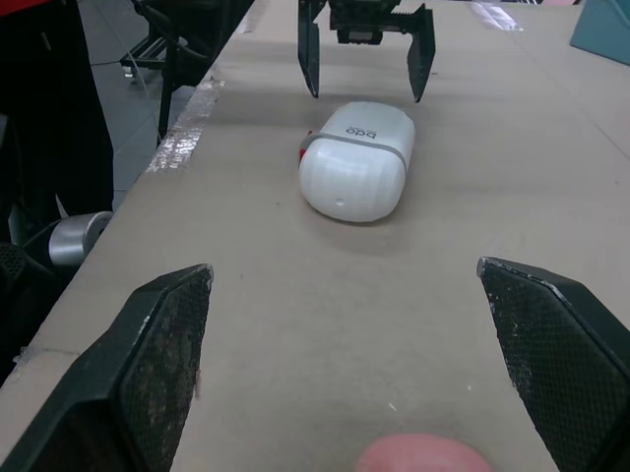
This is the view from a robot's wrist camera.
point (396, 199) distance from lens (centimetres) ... 24
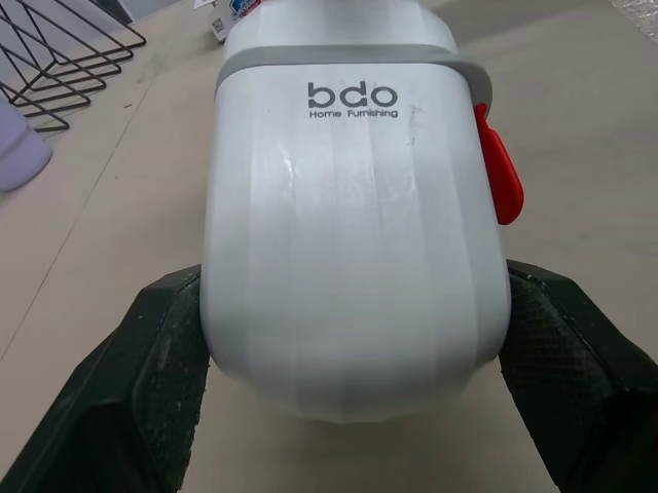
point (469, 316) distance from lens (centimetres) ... 7
